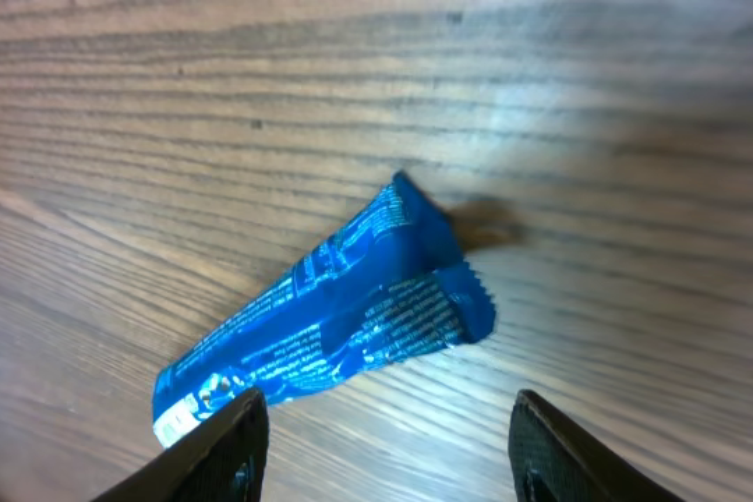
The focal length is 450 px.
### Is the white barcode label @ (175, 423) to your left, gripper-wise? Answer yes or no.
Yes

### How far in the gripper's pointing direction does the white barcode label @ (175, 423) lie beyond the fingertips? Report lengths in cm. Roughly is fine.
It's 7 centimeters.

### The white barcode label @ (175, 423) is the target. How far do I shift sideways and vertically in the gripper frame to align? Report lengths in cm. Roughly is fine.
Go 9 centimeters left and 8 centimeters down.

